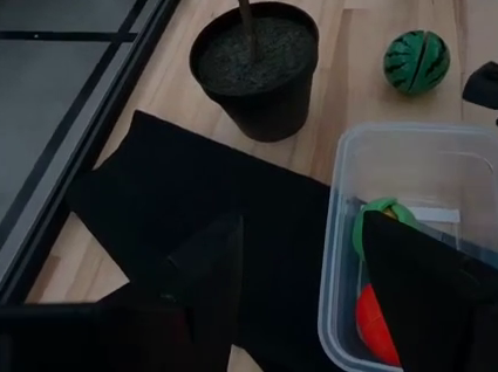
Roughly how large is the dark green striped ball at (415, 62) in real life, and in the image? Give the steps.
Real size ~ 6.0 cm
Edges: (403, 36), (429, 89)
Size in pixels = sqrt((429 - 403)**2 + (89 - 36)**2) = 59 px
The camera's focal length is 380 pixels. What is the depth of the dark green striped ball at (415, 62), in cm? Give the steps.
Depth = focal length * real size / size in pixels = 380 * 6.0 / 59 = 38.6 cm
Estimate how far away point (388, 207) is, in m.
0.26
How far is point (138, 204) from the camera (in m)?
0.40
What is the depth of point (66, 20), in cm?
224.2
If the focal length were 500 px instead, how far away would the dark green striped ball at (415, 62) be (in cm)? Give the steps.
Depth = focal length * real size / size in pixels = 500 * 6.0 / 59 = 50.8 cm
